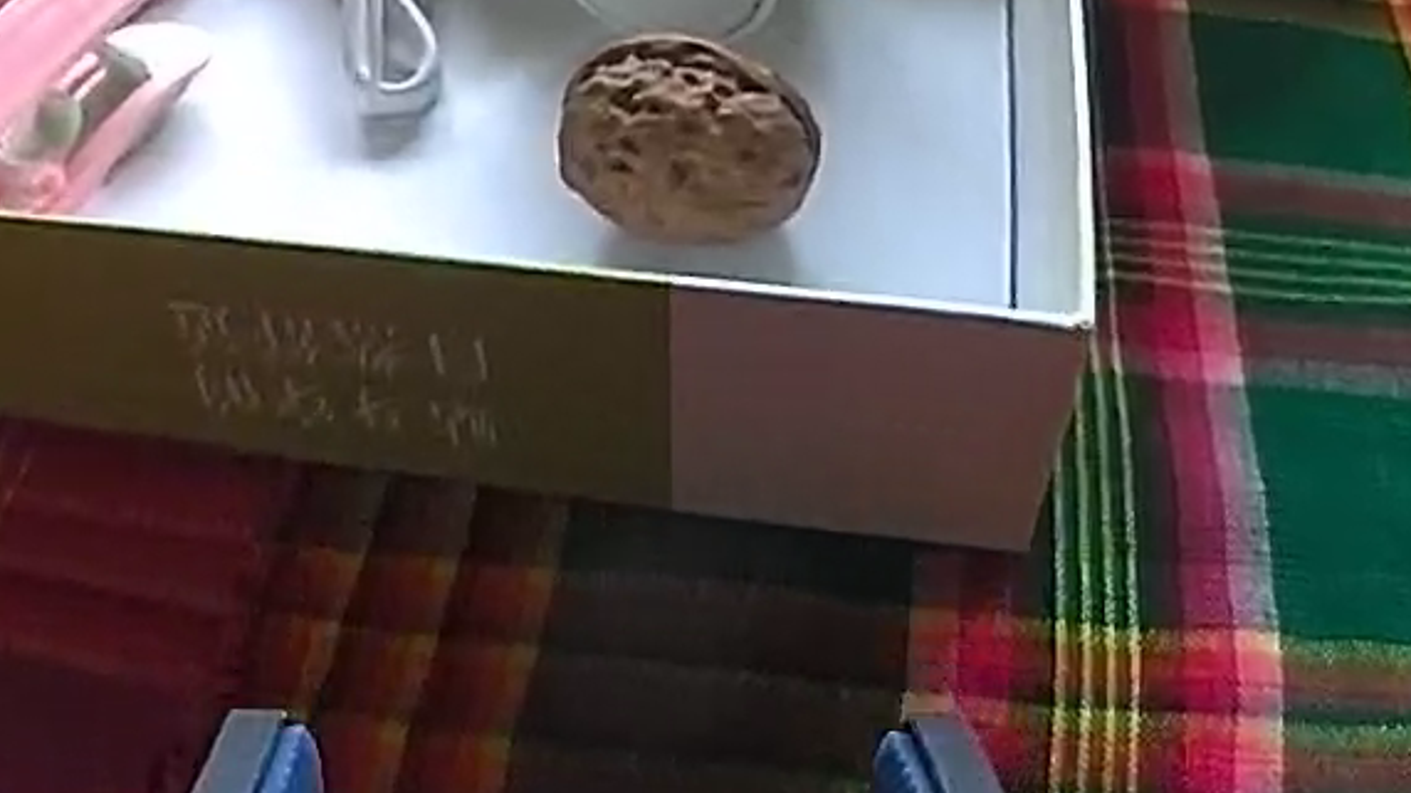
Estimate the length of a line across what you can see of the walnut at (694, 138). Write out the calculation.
Real span ≈ 3.0 cm
Edges: (559, 138), (819, 138)
Span in the image = 819 − 559 = 260 px
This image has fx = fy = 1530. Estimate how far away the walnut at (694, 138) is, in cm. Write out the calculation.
Distance from the camera = focal length × real span ÷ span in the image = 1530 × 3.0 ÷ 260 = 17.7 cm
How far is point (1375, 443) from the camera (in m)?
0.162
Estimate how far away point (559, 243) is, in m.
0.187
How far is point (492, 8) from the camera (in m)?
0.220
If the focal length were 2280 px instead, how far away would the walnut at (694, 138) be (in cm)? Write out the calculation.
Distance from the camera = focal length × real span ÷ span in the image = 2280 × 3.0 ÷ 260 = 26.3 cm
